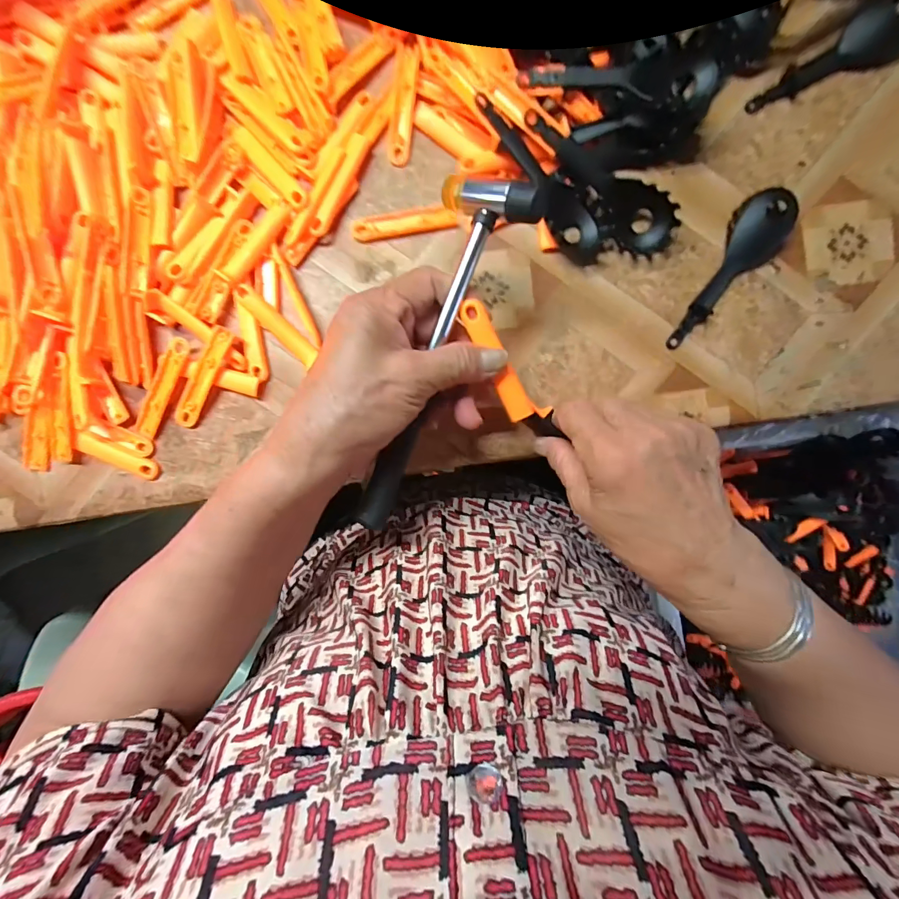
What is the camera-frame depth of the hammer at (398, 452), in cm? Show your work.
Opposite edges: (487, 180), (379, 528)
Actual span parallel to the image plane ≈ 21.0 cm
Apparent span = √((487 - 379)² + (528 - 180)²) = 364 px
Focal length ≈ 400 px
Depth = focal length · actual span / apparent span = 400 · 21.0 / 364 = 23.1 cm
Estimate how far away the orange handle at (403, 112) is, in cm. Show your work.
Opposite edges: (409, 44), (397, 166)
Actual span parallel to the image plane ≈ 8.7 cm
Apparent span = √((409 - 397)² + (166 - 44)²) = 123 px
Depth = focal length · actual span / apparent span = 400 · 8.7 / 123 = 28.3 cm
